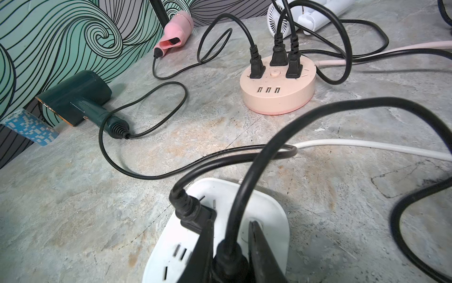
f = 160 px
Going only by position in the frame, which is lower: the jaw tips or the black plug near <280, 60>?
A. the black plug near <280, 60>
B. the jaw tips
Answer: B. the jaw tips
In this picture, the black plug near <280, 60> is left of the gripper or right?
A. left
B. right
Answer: B. right
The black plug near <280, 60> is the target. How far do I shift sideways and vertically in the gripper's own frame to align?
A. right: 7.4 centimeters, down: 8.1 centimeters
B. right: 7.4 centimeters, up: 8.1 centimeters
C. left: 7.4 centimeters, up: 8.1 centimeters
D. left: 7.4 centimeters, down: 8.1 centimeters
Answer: B. right: 7.4 centimeters, up: 8.1 centimeters
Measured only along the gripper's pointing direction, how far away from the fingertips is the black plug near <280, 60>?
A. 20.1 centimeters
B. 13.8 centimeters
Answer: A. 20.1 centimeters
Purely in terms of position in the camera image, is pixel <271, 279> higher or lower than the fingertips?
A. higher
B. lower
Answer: B. lower
